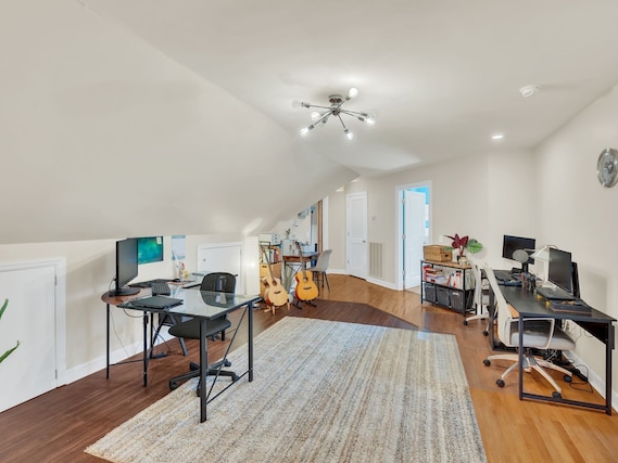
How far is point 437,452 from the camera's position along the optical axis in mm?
1916

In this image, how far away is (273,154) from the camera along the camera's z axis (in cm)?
374

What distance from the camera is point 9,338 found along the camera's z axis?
97.5 inches

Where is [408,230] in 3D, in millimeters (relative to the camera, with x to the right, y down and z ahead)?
(1983, -23, 6400)

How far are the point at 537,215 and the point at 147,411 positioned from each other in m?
4.89

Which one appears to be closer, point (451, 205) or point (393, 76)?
point (393, 76)

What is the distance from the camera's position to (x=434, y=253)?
5006 mm

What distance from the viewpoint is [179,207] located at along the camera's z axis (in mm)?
3407

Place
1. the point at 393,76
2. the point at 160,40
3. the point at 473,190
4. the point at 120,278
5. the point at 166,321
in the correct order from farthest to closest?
the point at 473,190
the point at 166,321
the point at 120,278
the point at 393,76
the point at 160,40

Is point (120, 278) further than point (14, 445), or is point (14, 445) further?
point (120, 278)

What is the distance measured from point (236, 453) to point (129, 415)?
941 mm

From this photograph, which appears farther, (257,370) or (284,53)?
(257,370)

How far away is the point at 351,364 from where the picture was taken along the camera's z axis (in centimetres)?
312

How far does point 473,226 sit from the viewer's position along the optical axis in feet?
16.0

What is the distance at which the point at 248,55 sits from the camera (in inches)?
76.7

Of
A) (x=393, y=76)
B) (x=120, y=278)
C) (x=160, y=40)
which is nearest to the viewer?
(x=160, y=40)

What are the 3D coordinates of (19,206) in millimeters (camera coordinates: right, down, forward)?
(-1881, -163, 2167)

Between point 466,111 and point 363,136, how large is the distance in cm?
114

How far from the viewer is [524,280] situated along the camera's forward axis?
3.32 metres

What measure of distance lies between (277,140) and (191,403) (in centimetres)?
260

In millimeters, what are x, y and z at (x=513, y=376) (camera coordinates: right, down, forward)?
(1802, 1282, 2827)

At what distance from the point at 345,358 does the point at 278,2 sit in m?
2.96

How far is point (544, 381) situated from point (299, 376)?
2121 mm
